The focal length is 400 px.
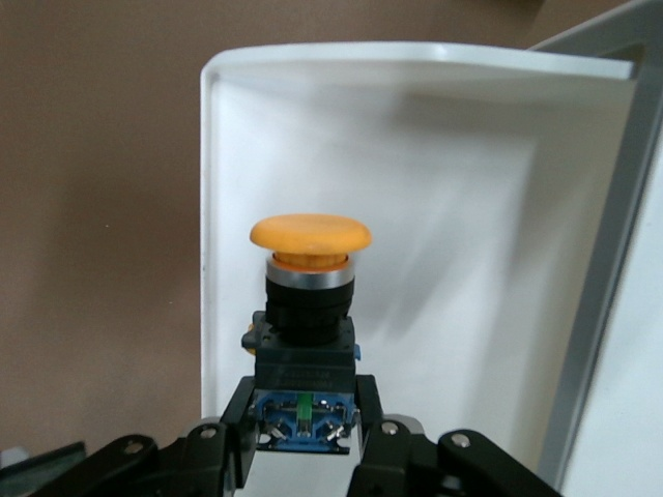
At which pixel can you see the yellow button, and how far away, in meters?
[310, 301], 0.129 meters

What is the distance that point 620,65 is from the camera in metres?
0.11

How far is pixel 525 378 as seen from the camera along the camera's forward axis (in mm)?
171

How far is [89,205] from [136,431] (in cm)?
25.7

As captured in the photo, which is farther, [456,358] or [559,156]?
[456,358]

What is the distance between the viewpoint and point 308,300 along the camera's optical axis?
0.13 meters

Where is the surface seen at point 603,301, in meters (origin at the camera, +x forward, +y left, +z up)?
(0.116, -0.079, -0.015)

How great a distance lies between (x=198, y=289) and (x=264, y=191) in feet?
0.90

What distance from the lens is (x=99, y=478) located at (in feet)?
0.31

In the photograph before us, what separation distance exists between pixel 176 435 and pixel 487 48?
48.8 centimetres

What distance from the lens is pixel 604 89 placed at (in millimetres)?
117

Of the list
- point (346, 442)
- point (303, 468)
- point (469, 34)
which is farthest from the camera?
point (469, 34)

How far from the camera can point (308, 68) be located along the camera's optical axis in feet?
0.42

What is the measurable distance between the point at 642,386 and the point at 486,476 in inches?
2.59

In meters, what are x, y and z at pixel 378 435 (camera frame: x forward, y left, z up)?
(0.113, -0.013, -0.052)

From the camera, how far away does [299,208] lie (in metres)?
0.17

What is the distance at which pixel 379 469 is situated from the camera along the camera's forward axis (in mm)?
91

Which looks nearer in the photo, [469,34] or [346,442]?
[346,442]
